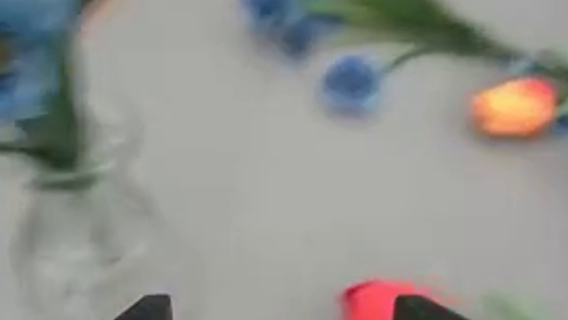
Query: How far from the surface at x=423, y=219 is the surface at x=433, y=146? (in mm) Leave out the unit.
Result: 58
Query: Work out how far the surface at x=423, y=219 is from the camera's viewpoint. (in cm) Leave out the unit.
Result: 39.5
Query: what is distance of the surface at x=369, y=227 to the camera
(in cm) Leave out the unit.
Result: 38.8
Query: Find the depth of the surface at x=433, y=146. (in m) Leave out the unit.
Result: 0.432
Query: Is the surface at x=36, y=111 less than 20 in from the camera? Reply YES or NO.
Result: YES
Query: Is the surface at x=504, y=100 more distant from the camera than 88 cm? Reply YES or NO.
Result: NO
